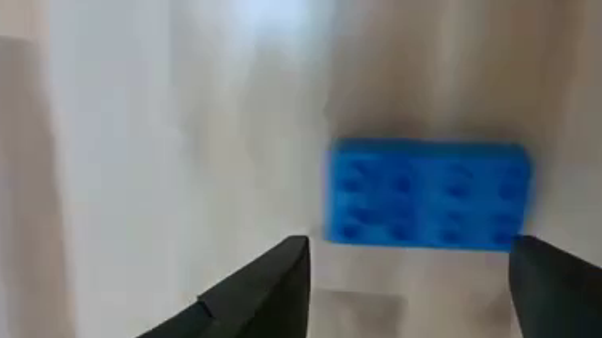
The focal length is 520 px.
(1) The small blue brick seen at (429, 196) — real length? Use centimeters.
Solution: 6.5 centimetres
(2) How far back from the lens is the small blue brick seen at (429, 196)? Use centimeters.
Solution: 16.5 centimetres
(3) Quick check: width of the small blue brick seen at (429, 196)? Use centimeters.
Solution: 3.5 centimetres
